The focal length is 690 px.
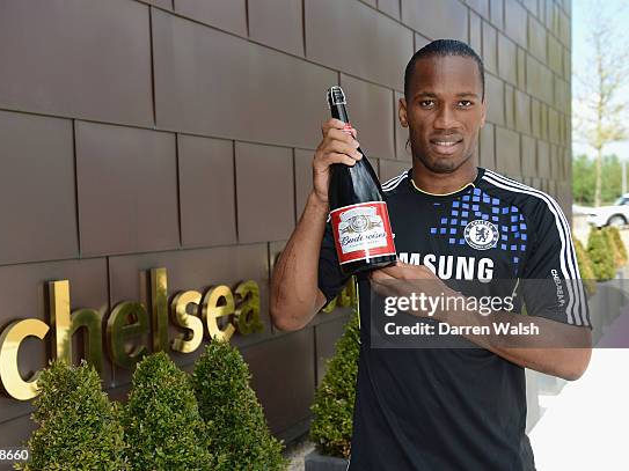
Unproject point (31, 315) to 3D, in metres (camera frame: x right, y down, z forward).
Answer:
(-1.20, 0.34, 2.89)

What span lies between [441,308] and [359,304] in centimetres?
35

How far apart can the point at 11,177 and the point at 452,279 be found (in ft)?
6.41

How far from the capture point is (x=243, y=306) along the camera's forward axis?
4.25 meters

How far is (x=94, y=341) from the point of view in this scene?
3.13m

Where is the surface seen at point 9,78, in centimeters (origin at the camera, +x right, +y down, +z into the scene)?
(-125, -64, 279)

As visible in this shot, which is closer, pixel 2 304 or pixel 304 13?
pixel 2 304

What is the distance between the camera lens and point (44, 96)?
2.94m

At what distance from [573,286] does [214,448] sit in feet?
6.32

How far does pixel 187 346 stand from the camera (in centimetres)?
368

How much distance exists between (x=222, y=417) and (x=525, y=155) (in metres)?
8.92

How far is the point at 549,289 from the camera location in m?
1.59

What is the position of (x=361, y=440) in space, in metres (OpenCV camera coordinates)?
(0.12, 0.51, 1.70)

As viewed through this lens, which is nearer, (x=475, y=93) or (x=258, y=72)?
(x=475, y=93)

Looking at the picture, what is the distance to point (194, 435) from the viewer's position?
258 cm

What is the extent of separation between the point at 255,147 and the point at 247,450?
210cm

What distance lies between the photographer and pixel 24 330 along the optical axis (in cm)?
279

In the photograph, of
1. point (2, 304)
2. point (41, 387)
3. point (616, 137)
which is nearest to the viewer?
point (41, 387)

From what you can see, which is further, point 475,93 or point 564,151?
point 564,151

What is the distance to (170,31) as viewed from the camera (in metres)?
3.70

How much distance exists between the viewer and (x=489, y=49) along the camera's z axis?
9.10 meters

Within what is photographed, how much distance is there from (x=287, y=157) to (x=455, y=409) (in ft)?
11.0

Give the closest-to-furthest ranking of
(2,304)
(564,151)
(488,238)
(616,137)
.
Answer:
(488,238), (2,304), (564,151), (616,137)
